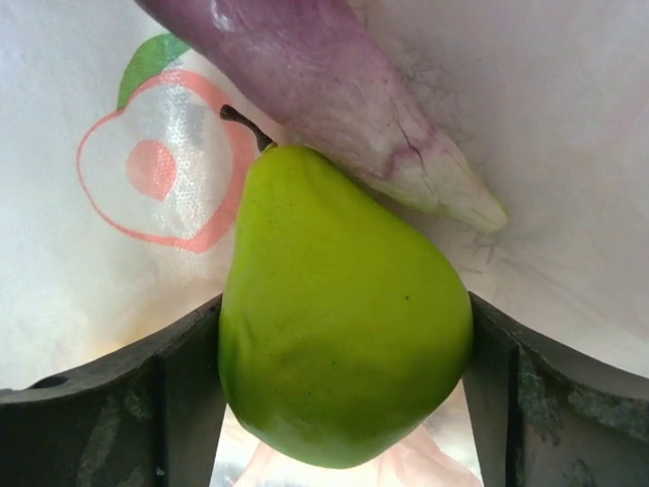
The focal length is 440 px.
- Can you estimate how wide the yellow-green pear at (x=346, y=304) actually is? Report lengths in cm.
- Best guess: 6.5 centimetres.
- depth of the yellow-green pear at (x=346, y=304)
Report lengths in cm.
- I'd say 10.4 centimetres.
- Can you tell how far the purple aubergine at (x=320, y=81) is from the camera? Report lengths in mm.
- I'd estimate 108 millimetres.
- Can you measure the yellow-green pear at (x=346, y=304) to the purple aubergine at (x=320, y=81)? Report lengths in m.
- They're about 0.055 metres apart.
